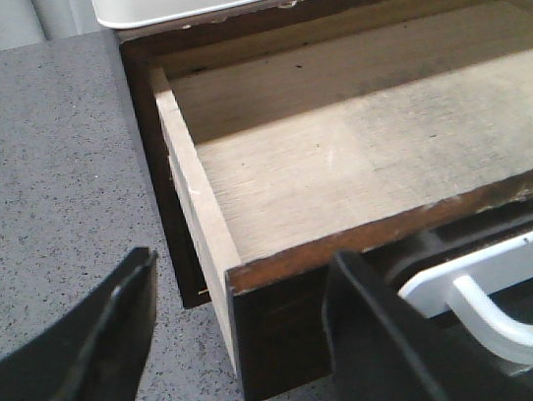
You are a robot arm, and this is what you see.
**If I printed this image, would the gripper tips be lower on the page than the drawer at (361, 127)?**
Yes.

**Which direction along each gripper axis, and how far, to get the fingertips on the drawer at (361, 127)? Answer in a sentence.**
It's 7.7cm to the right, 2.4cm down and 18.8cm forward in the gripper's frame.

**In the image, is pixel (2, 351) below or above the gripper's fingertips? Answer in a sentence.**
Pixel (2, 351) appears below the gripper's fingertips in the image.

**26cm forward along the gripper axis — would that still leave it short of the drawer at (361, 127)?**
No.

